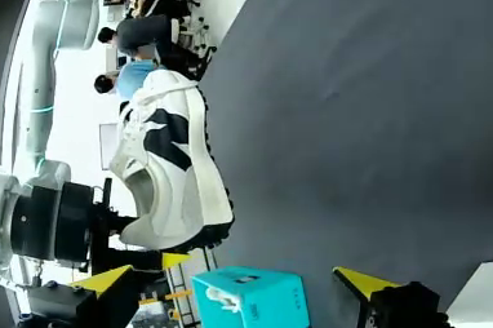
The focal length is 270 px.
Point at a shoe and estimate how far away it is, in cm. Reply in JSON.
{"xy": [163, 162], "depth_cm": 30.1}
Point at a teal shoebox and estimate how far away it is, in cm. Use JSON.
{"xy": [252, 307], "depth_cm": 49.8}
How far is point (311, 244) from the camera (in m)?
0.520
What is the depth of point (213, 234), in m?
0.306
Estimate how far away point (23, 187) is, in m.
0.216
